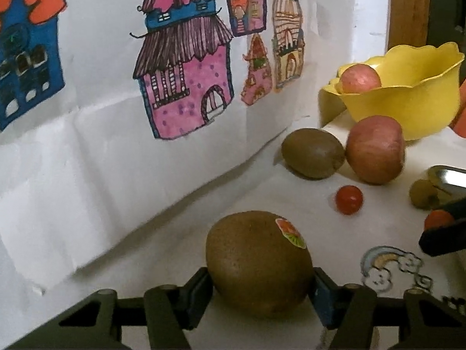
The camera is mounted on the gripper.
[request] If each object's y is its pixel distance from the top edge of the image, which is nearer zero, the brown kiwi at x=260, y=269 or the cherry tomato at x=348, y=199? Return JSON.
[reply] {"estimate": "the cherry tomato"}
[request] Does the cherry tomato at x=348, y=199 lie within pixel columns width / 2 to width? Return JSON.
[reply] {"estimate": "yes"}
[request] Scanning the photo bottom row first and moving up, which gets encountered later, the brown kiwi or the cherry tomato at x=348, y=199? Return JSON.
[reply] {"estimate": "the cherry tomato"}
[request] If a laser pointer's dot moved from the cherry tomato at x=348, y=199 to the brown kiwi on a screen displaying this picture, would it travel left or right? Return JSON.
[reply] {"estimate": "left"}
[request] Would the brown kiwi overhang the gripper more than the cherry tomato at x=348, y=199 does? Return JSON.
[reply] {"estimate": "yes"}
[request] Suppose the brown kiwi and the cherry tomato at x=348, y=199 traded containers that were each made to measure. Which would end up not fitting, the cherry tomato at x=348, y=199 or the brown kiwi? Return JSON.
[reply] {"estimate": "the brown kiwi"}
